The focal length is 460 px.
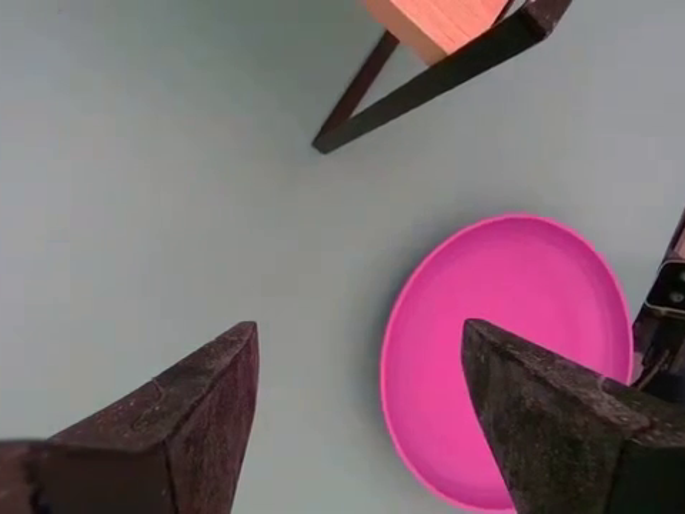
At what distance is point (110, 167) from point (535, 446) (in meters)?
0.25

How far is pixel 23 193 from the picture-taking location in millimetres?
239

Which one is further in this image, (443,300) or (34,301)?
(443,300)

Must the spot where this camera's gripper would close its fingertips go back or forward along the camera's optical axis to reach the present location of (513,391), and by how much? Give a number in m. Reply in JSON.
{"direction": "back", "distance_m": 0.025}

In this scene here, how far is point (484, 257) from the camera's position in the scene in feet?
1.07

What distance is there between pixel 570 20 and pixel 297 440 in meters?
0.37

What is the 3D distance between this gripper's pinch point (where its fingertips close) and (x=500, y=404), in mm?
33

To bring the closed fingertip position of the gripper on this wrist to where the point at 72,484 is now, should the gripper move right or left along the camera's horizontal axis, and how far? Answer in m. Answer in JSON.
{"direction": "left", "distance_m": 0.030}

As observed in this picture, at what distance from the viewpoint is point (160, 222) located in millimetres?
262

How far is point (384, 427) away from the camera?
311mm

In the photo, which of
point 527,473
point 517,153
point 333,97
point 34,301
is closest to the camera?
point 527,473

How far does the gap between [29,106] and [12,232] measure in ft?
0.22

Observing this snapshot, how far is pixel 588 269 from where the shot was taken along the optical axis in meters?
0.34

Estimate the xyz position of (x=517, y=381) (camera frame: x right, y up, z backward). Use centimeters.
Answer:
(3.1, -2.2, -8.3)

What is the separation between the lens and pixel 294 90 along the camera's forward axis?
28.7 cm

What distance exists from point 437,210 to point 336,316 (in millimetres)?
102

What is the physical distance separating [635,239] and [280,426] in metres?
0.32

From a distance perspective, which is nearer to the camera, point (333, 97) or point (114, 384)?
point (114, 384)

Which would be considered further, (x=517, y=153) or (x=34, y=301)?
(x=517, y=153)

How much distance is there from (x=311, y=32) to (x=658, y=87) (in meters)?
0.30

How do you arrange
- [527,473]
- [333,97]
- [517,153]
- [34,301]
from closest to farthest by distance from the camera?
[527,473] → [34,301] → [333,97] → [517,153]

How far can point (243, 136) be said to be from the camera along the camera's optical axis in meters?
0.28

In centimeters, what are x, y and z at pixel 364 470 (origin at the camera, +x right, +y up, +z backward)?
(1.5, -14.2, -30.6)

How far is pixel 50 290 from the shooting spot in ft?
0.80

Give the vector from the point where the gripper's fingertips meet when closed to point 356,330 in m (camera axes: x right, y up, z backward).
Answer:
(0.003, -0.028, -0.193)

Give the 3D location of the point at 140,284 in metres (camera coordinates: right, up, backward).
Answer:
(-0.115, -0.016, -0.259)

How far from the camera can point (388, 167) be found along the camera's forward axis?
309mm
